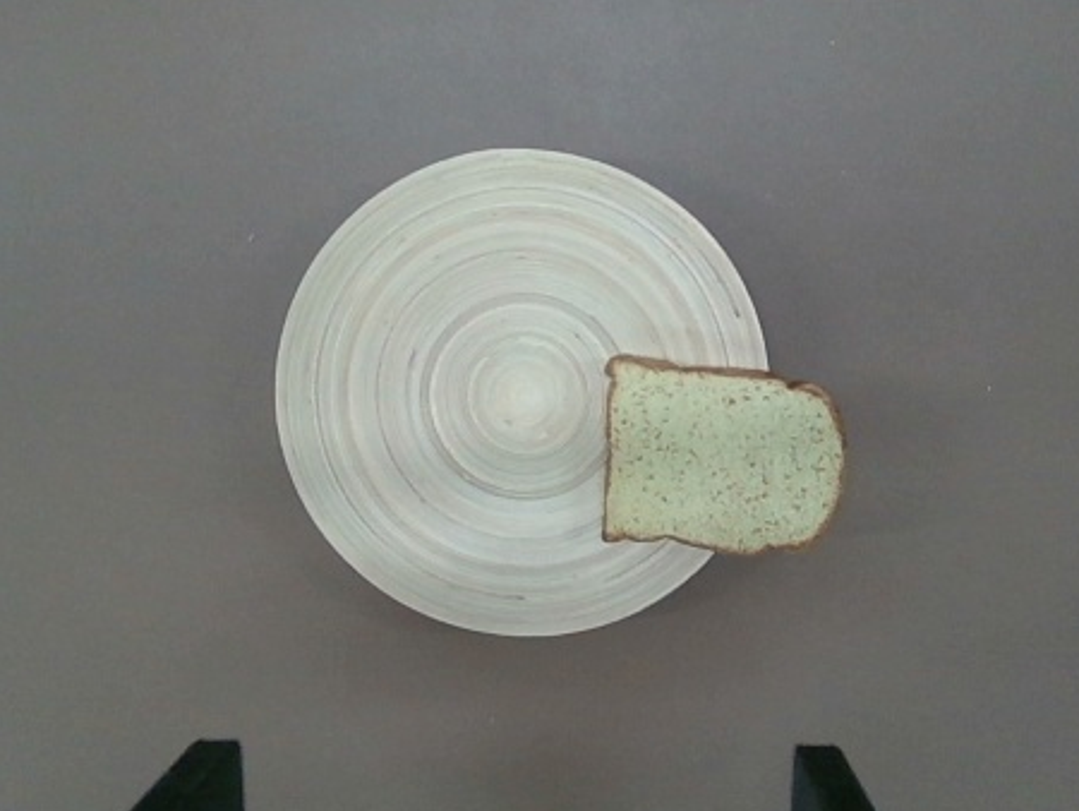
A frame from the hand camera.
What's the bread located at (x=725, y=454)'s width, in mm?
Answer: About 137 millimetres.
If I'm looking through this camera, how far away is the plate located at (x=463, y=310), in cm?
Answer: About 57.1 centimetres.
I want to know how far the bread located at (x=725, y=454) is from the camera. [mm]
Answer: About 544 millimetres.
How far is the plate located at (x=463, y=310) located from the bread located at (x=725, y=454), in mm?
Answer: About 181 millimetres.
